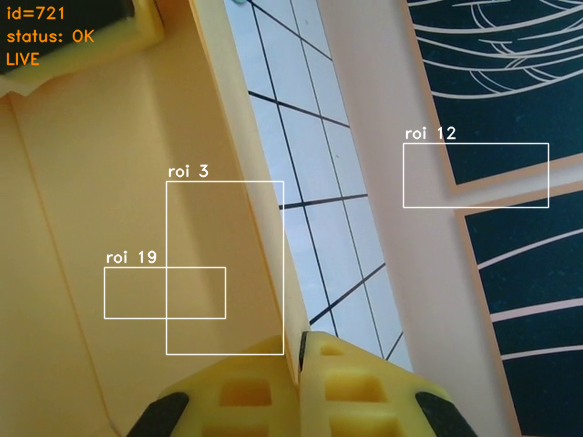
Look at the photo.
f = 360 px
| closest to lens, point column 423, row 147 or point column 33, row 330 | Point column 33, row 330. |
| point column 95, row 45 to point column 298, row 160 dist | 28.4 centimeters. |
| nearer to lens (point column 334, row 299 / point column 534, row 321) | Point column 334, row 299. |
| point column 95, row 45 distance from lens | 6.9 centimeters. |
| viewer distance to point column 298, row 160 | 34.9 centimeters. |
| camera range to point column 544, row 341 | 45.9 centimeters. |
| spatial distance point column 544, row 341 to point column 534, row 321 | 2.7 centimeters. |
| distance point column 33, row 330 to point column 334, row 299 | 26.7 centimeters. |
